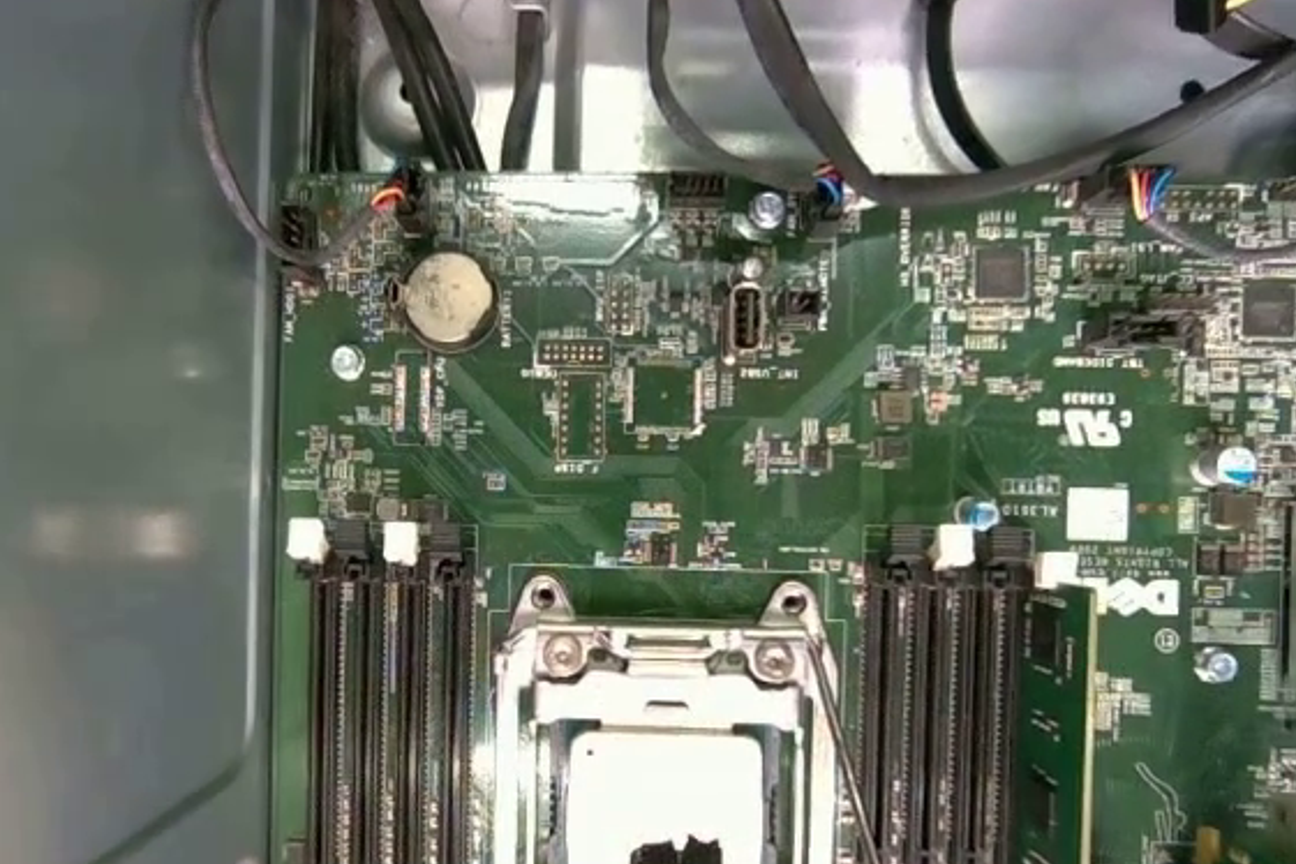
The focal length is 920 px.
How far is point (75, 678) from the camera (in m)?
0.138
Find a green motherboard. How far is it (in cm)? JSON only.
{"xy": [668, 398], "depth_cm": 20.6}
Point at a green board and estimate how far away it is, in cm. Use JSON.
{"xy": [597, 449], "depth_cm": 20.6}
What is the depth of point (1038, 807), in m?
0.186
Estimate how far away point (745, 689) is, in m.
0.198
